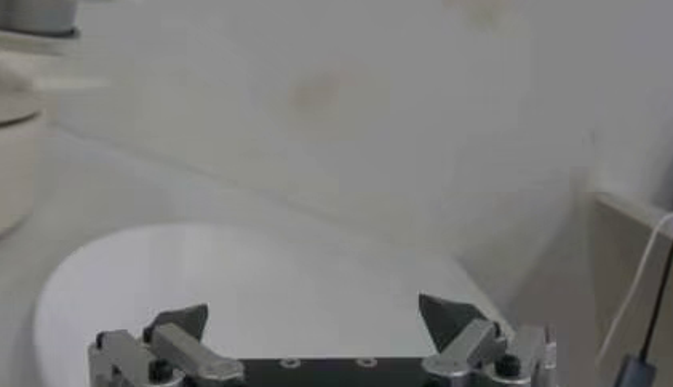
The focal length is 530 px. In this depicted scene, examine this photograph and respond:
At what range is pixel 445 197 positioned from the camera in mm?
722

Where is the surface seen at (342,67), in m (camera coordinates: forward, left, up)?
(0.660, -0.007, 0.157)

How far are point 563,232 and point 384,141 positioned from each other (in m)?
0.288

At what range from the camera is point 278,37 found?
0.641 m

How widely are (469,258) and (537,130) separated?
194 mm

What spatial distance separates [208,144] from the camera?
26.01 inches

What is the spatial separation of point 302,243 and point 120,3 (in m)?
0.359

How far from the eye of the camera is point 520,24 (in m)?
0.678

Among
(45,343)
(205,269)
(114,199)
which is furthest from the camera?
(114,199)

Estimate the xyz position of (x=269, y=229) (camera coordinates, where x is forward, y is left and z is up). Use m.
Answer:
(0.579, 0.075, -0.039)

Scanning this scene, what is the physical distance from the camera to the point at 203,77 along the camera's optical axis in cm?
64.0

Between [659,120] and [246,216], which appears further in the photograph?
[659,120]

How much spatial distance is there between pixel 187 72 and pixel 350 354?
1.352 ft

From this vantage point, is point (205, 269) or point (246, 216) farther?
point (246, 216)

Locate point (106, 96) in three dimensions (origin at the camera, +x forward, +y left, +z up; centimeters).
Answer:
(62.9, 28.6, 12.0)

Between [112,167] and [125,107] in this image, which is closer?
[112,167]

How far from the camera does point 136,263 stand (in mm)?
364

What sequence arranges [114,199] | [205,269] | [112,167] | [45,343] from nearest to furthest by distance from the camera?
1. [45,343]
2. [205,269]
3. [114,199]
4. [112,167]

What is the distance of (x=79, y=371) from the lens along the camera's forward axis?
23.9 centimetres

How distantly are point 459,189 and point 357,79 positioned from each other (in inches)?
8.00

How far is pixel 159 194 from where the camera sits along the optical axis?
1.807 feet

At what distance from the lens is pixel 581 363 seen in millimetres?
808

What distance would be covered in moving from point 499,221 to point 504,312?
0.138m
